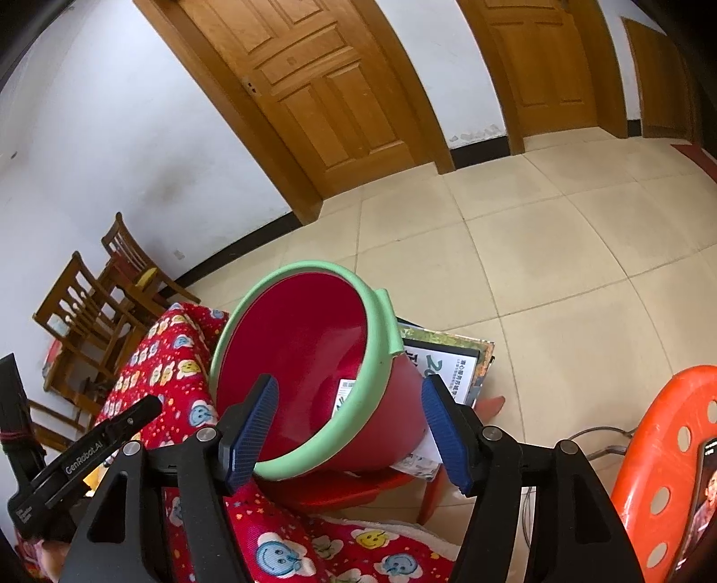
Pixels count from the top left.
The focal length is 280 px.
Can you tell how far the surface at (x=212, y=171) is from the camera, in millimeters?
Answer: 1406 mm or so.
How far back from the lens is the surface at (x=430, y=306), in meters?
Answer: It's roughly 0.885 m from the lens.
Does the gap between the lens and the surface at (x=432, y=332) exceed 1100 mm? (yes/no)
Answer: No.
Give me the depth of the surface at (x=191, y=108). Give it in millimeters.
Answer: Somewhere near 1057 mm.
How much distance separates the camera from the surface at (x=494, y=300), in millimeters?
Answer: The surface at (x=494, y=300) sits about 774 mm away.
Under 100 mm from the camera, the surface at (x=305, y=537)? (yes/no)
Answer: No.
